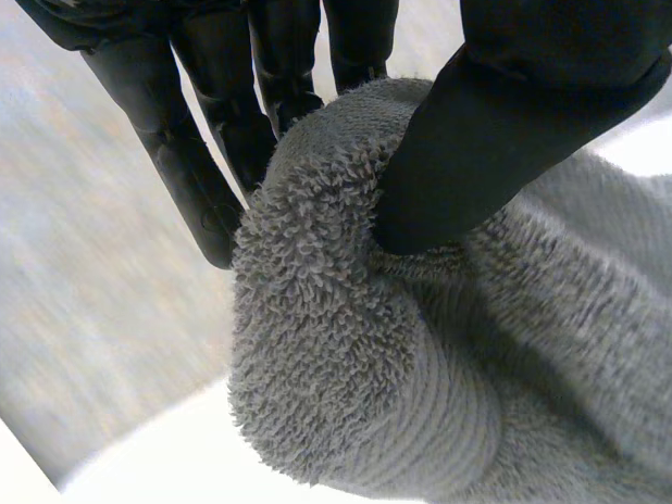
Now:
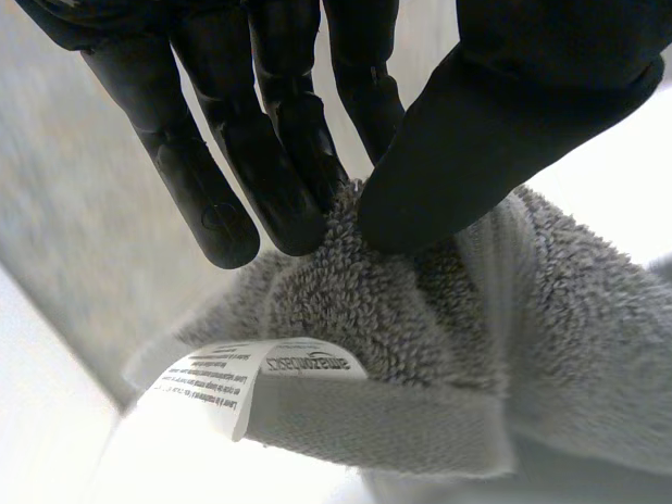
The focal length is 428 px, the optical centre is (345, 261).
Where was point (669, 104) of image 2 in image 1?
[656, 150]
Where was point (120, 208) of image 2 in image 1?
[70, 263]
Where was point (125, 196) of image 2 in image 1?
[77, 250]
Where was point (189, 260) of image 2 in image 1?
[147, 321]
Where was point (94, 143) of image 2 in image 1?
[44, 193]
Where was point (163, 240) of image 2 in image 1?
[118, 299]
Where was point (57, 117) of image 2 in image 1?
[4, 166]
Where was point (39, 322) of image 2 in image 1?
out of view
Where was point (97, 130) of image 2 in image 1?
[49, 179]
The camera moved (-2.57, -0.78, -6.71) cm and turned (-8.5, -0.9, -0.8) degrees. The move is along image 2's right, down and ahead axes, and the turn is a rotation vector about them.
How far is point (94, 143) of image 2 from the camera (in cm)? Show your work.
In image 1: (44, 193)
Lens distortion: small
Corrected for the turn = (44, 193) rotated by (8.5, 0.9, 0.8) degrees = (45, 123)
Disparity in x = 45 - 94 = -49 px
Pixels from centre = 45 - 345 = -300 px
Depth = (focal length * move right - pixels from centre * move ahead) / disparity = (428 * (-2.57) - (-300) * (-6.71)) / (-49) = (-1099.96 - 2013) / (-49) = -3112.96 / (-49) = 63.5 cm
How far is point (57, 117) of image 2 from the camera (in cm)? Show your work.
In image 1: (4, 166)
Lens distortion: small
Corrected for the turn = (4, 166) rotated by (8.5, 0.9, 0.8) degrees = (1, 93)
Disparity in x = 1 - 57 = -56 px
Pixels from centre = 1 - 345 = -344 px
Depth = (focal length * move right - pixels from centre * move ahead) / disparity = (428 * (-2.57) - (-344) * (-6.71)) / (-56) = (-1099.96 - 2308.24) / (-56) = -3408.2 / (-56) = 60.9 cm
